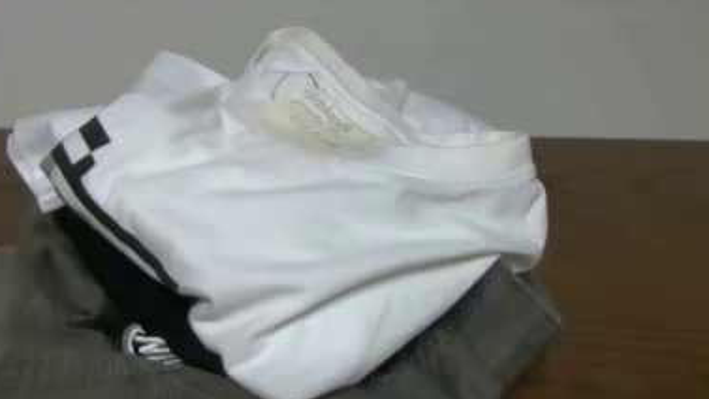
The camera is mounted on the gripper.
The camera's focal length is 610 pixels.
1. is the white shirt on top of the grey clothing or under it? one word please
on
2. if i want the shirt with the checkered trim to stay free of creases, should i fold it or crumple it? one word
fold
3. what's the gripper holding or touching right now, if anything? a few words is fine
nothing, no gripper in view
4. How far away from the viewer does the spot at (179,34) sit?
22.9 in
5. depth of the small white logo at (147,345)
10.2 in
